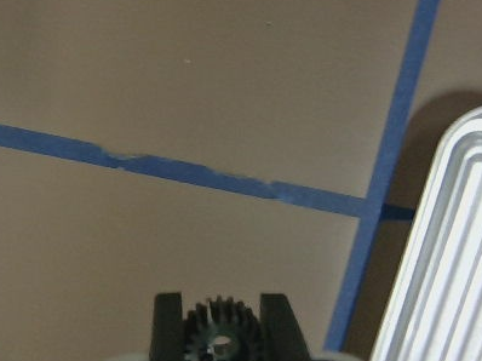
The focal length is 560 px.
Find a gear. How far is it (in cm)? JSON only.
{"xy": [223, 342], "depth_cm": 13.4}
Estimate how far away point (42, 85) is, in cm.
25.2
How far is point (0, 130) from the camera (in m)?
0.255
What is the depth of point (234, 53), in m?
0.254
